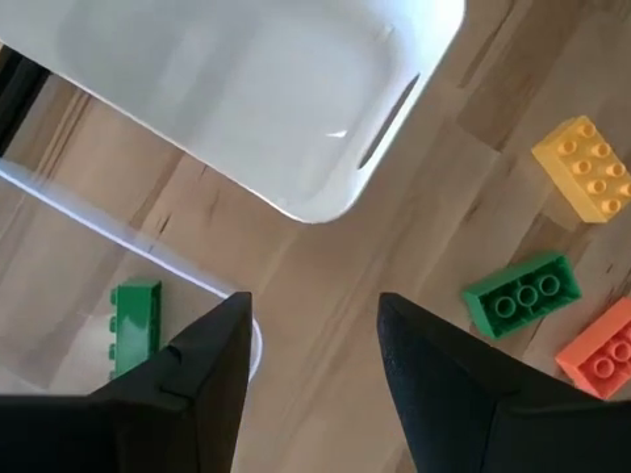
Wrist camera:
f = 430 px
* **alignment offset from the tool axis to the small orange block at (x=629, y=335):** right by 216 millimeters, then down by 97 millimeters
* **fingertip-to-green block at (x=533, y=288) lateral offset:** right by 148 millimeters
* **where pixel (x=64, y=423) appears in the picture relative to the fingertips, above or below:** below
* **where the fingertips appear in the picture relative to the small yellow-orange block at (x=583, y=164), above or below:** below
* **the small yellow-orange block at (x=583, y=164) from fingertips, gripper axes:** right by 180 millimeters, then up by 9 millimeters, then forward by 173 millimeters
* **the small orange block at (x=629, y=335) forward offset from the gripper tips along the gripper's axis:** 142 millimeters
